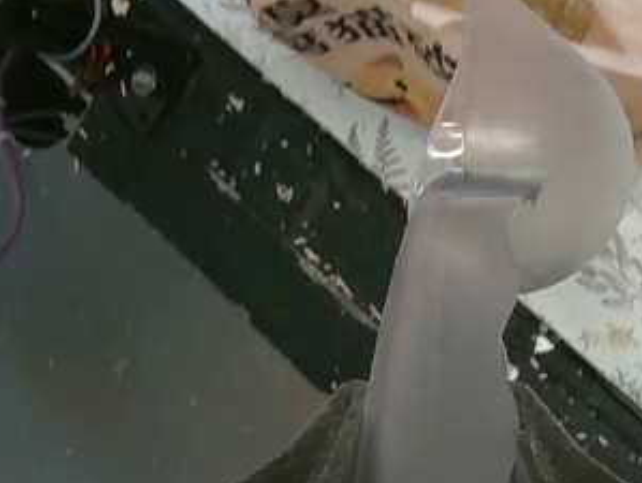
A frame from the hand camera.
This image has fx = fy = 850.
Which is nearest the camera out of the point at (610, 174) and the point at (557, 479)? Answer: The point at (557, 479).
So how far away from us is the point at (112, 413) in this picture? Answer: 60 cm.
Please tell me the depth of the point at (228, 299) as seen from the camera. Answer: 55 cm.
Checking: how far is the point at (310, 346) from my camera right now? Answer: 52 cm.
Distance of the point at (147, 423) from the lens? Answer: 58 cm.
